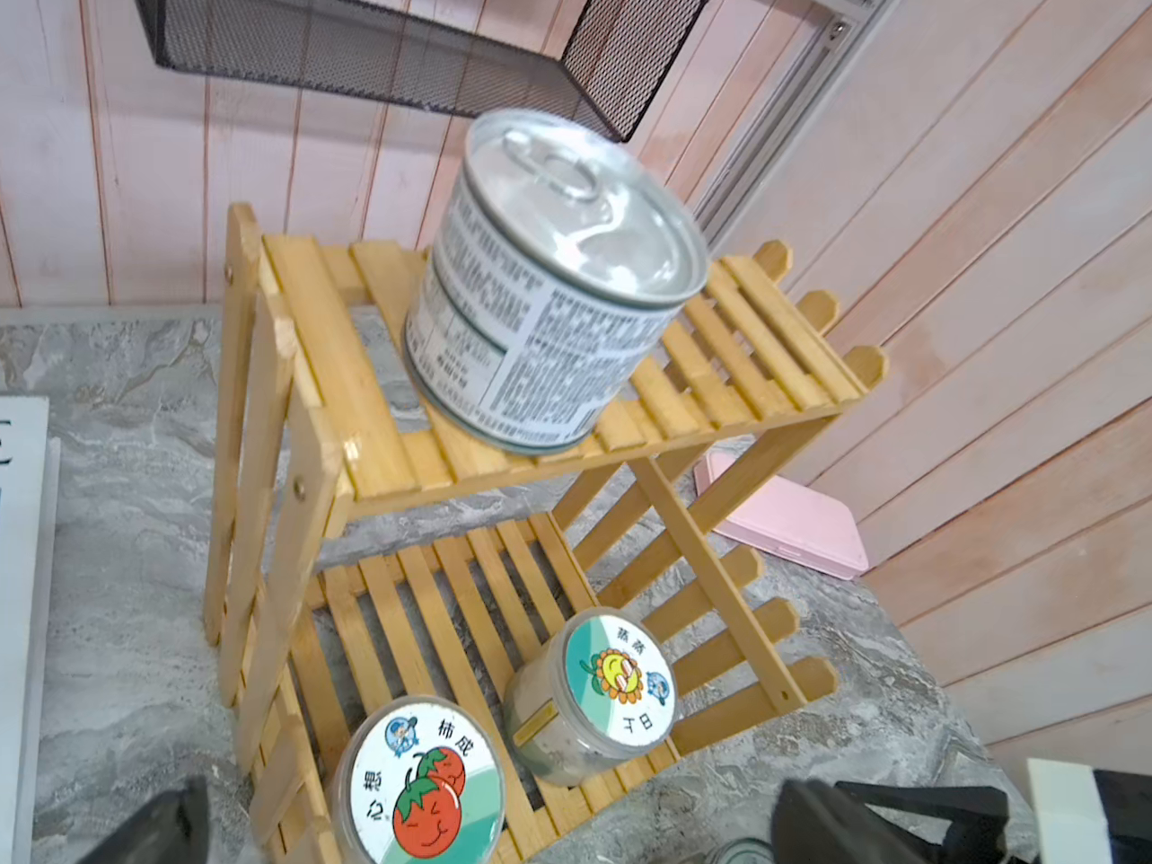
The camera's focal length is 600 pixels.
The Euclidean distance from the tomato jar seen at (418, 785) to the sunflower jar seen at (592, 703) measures 4.3 in.
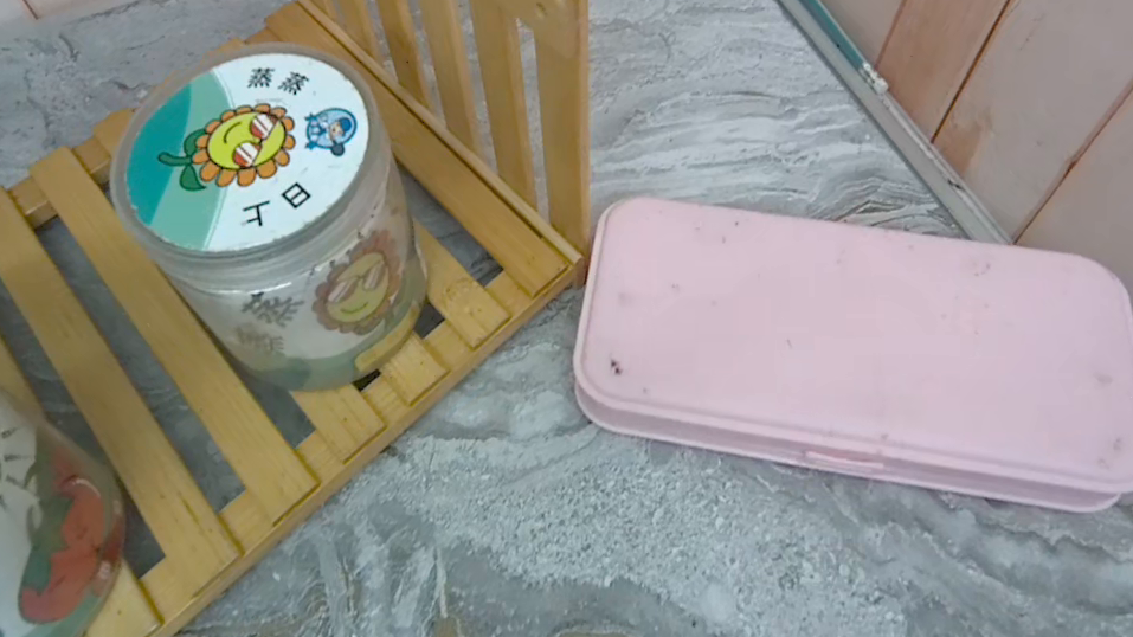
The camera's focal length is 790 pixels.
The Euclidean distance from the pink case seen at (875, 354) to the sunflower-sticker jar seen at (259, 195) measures 8.6 in.
